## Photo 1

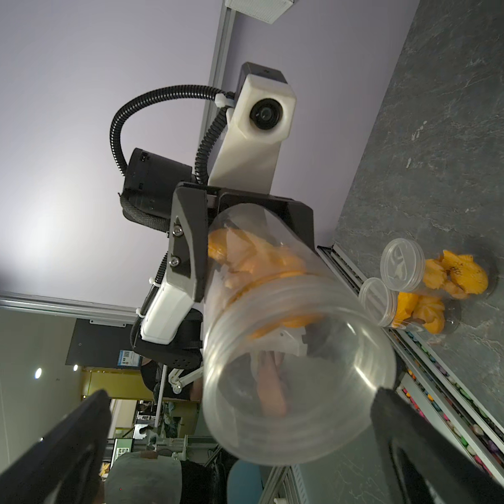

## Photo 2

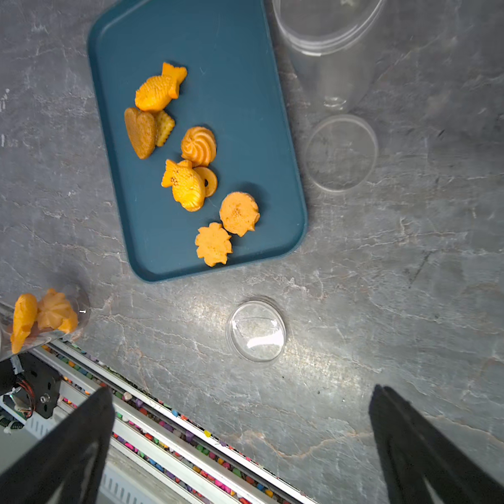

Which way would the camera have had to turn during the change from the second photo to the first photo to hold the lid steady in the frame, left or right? right
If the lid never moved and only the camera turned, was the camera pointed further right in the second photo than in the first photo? yes
